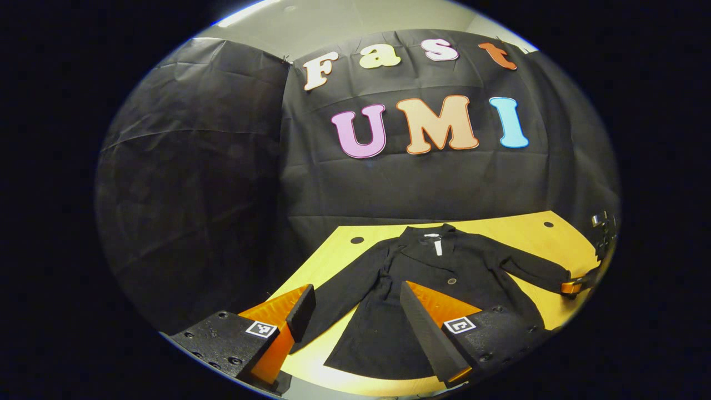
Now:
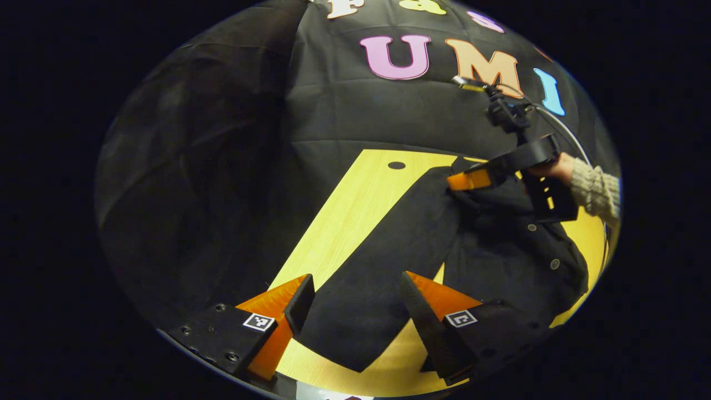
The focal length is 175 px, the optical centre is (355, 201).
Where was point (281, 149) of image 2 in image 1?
[279, 222]
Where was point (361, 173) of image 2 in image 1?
[328, 249]
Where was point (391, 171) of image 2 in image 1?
[351, 246]
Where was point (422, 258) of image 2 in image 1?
[342, 306]
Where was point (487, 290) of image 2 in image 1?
[384, 331]
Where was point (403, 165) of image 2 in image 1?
[362, 240]
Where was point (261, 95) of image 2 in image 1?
[258, 180]
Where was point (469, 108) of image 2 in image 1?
[426, 173]
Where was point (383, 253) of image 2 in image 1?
[320, 302]
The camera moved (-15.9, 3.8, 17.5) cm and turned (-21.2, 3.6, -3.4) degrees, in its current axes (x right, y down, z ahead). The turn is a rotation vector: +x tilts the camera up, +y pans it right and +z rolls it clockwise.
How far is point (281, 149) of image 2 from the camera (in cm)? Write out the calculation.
Match in image 1: (279, 222)
Lens distortion: too large to triangulate
Depth by eye ≈ 72.2 cm
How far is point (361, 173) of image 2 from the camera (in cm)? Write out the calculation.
Match in image 1: (328, 249)
Lens distortion: too large to triangulate
Depth by eye ≈ 45.6 cm
